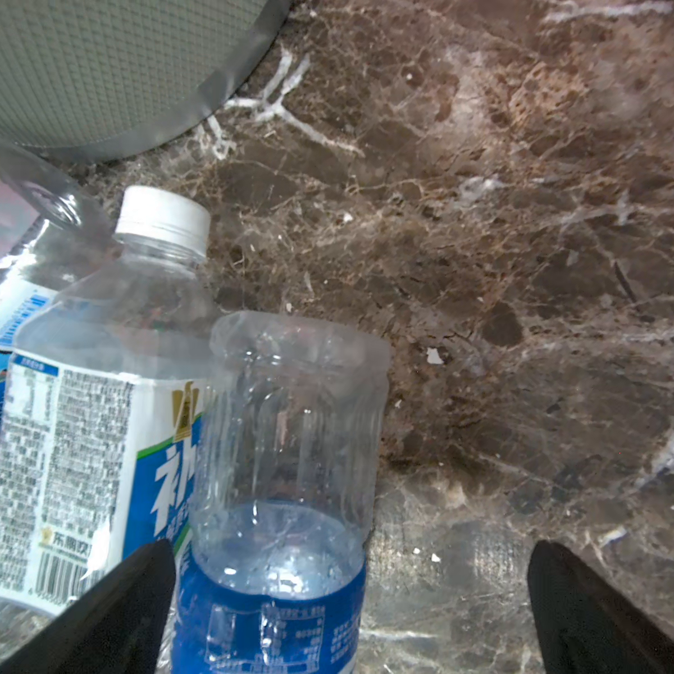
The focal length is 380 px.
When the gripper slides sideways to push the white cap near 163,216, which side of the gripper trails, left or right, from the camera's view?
right
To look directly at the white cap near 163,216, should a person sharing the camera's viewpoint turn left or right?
left
